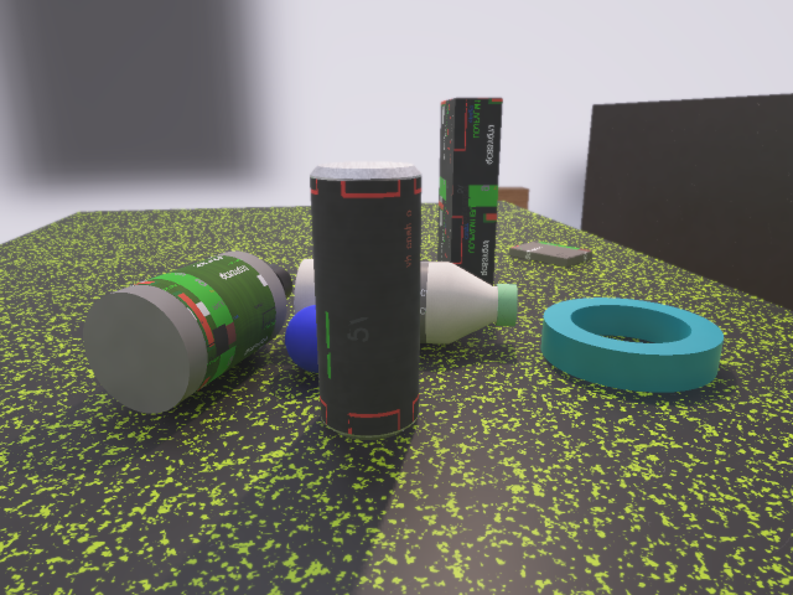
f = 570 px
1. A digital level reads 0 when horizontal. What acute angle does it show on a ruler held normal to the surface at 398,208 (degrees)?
0
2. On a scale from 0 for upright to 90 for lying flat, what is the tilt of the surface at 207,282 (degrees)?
61
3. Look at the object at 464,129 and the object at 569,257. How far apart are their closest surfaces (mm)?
101
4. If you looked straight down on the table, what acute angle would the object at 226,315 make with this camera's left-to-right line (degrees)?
72
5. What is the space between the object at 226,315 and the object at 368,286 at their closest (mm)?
59
